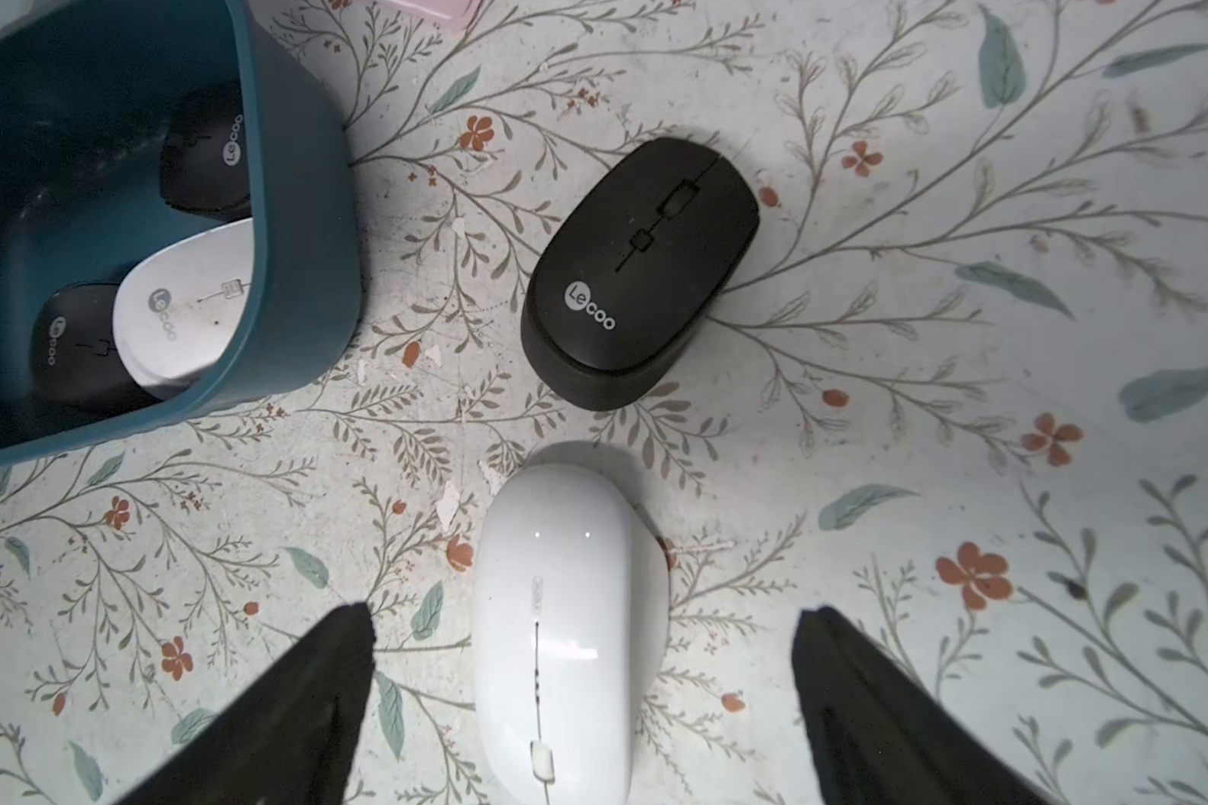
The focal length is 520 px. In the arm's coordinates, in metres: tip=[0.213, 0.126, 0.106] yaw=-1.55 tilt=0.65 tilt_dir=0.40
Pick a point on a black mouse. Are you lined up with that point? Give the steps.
Black mouse: pixel (638, 262)
Where the gripper would land if lowered straight down: (662, 525)
Error right in the image ≈ -0.003 m
Error up in the image ≈ 0.084 m
Image right, in the arm's axes = (cos(yaw), sin(yaw)) = (cos(-1.55), sin(-1.55)) = (0.021, -1.000)
Image up, in the arm's axes = (-sin(yaw), cos(yaw)) = (1.000, 0.021)
Move = error right × image right + error up × image up = -0.003 × (0.021, -1.000) + 0.084 × (1.000, 0.021) = (0.084, 0.005) m
New position = tip + move = (0.213, 0.126) + (0.084, 0.005) = (0.297, 0.131) m
Distance to move = √(0.084² + 0.005²) = 0.084 m
Lined up (within 0.02 m)? 0.084 ≥ 0.02, so no
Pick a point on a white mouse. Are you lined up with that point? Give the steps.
White mouse: pixel (185, 294)
Where the gripper would land if lowered straight down: (662, 525)
Error right in the image ≈ -0.180 m
Error up in the image ≈ 0.080 m
Image right, in the arm's axes = (cos(yaw), sin(yaw)) = (cos(-1.55), sin(-1.55)) = (0.021, -1.000)
Image up, in the arm's axes = (-sin(yaw), cos(yaw)) = (1.000, 0.021)
Move = error right × image right + error up × image up = -0.180 × (0.021, -1.000) + 0.080 × (1.000, 0.021) = (0.076, 0.182) m
New position = tip + move = (0.213, 0.126) + (0.076, 0.182) = (0.289, 0.308) m
Distance to move = √(0.076² + 0.182²) = 0.197 m
Lined up (within 0.02 m)? 0.197 ≥ 0.02, so no
